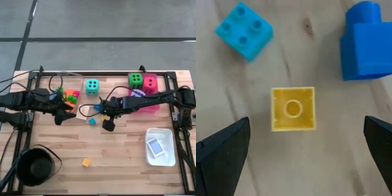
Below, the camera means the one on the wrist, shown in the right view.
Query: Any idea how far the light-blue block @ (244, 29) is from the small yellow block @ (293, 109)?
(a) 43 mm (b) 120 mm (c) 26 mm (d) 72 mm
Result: d
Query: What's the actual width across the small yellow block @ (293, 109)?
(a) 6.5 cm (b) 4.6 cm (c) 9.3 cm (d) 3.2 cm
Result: d
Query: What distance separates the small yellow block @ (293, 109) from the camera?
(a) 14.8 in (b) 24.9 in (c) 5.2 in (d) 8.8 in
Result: c
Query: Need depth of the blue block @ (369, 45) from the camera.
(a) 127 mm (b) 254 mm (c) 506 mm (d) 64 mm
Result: a
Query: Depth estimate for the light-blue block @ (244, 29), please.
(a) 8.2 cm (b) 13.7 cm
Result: b
